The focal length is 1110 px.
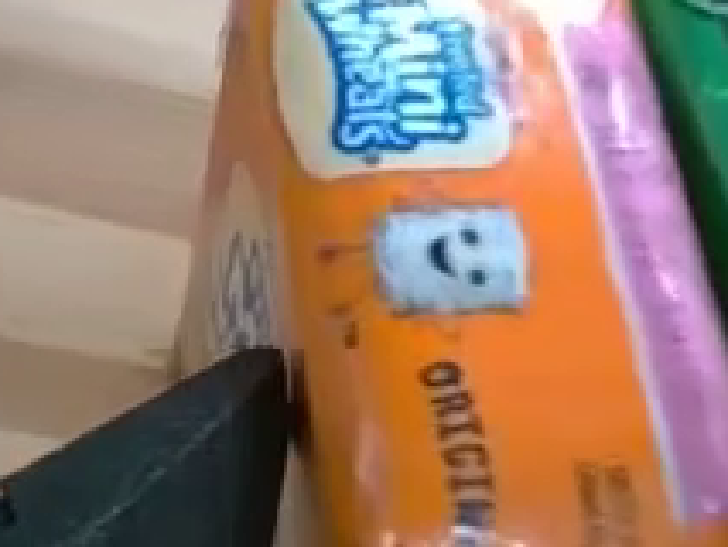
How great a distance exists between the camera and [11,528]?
7.3 centimetres

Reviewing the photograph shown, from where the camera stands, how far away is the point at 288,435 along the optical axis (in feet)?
0.352

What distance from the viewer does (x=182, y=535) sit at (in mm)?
84

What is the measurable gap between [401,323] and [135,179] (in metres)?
0.140

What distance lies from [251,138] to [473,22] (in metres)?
0.026

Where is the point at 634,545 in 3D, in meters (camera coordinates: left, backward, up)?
(-0.024, -0.097, -0.024)

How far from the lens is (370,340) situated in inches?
3.98

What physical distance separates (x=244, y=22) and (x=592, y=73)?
0.122 ft

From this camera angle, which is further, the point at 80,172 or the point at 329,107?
the point at 80,172

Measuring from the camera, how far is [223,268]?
0.458ft

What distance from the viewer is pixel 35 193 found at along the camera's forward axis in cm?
22.7

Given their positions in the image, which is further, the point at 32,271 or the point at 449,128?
the point at 32,271

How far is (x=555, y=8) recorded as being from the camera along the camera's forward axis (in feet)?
0.388

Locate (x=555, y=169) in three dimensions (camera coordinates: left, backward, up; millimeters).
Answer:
(-19, -110, 11)

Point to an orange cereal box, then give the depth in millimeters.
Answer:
(466, 299), 103 millimeters

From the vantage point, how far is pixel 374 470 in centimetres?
9.7

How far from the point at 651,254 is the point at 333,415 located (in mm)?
35
